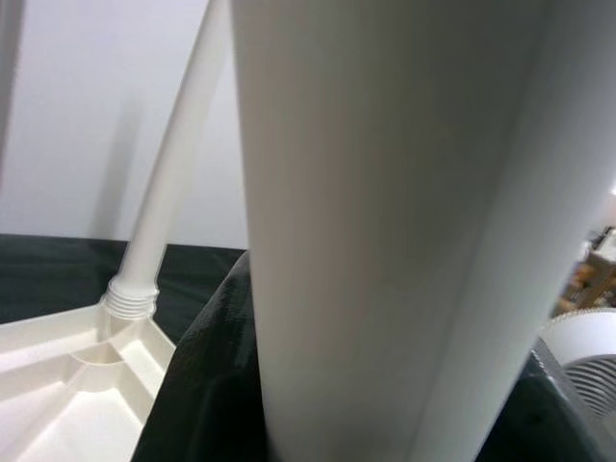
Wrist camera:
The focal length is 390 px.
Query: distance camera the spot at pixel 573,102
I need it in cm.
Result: Close to 4.5 centimeters.
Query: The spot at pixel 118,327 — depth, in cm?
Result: It's roughly 36.7 centimeters from the lens.
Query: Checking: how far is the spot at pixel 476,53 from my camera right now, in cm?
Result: It's 4.3 centimeters away.
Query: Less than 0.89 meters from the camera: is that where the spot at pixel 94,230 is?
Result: yes
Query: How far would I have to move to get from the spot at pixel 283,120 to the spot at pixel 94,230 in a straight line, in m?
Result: About 0.528 meters, straight-line.
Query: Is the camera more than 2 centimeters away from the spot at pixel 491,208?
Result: yes
